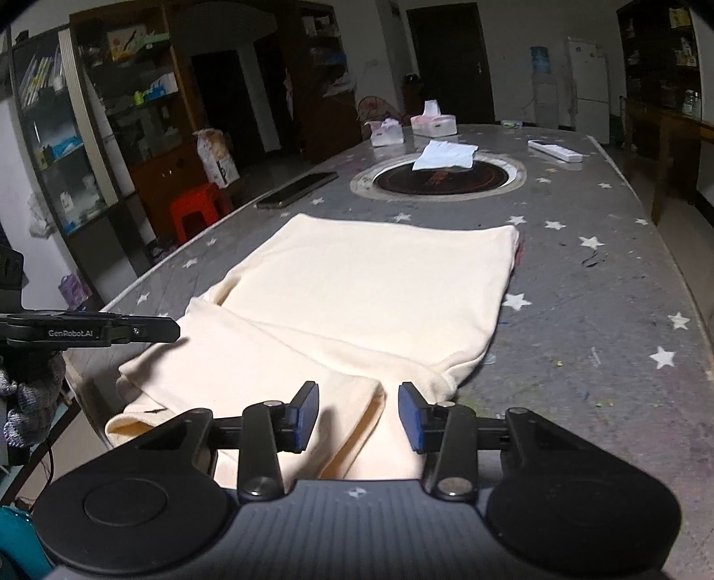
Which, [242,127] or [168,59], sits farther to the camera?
[242,127]

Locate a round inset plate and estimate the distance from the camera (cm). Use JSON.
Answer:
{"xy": [439, 179], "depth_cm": 52.6}

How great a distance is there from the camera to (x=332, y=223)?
40.8 cm

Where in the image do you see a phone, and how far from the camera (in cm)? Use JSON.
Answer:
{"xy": [299, 190], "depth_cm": 56.9}

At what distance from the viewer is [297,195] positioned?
0.560 metres

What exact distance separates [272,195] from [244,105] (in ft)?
16.068

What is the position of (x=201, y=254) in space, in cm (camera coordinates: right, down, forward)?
(-23.4, -8.2, 45.9)

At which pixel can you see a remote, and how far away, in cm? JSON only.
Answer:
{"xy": [555, 151], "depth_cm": 54.0}

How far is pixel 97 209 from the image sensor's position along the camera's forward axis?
4.301ft

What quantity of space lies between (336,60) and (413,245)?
4.393 metres

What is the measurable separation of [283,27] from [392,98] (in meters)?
1.693

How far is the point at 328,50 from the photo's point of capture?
3229 mm

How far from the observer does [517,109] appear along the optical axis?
3.667 m

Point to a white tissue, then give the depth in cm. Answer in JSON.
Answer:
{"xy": [446, 155], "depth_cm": 61.4}

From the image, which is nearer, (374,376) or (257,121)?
(374,376)

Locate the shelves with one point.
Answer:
(89, 134)

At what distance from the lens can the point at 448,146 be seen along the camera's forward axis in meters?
0.649

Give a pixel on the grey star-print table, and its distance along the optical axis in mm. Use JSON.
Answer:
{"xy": [602, 286], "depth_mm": 234}

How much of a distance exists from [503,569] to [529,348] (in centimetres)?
19.7

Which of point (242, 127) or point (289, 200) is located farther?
point (242, 127)

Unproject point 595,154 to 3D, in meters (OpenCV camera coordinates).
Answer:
(0.550, -0.355, 0.553)

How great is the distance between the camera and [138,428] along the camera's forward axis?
16.9cm

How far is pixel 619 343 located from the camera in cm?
18.4
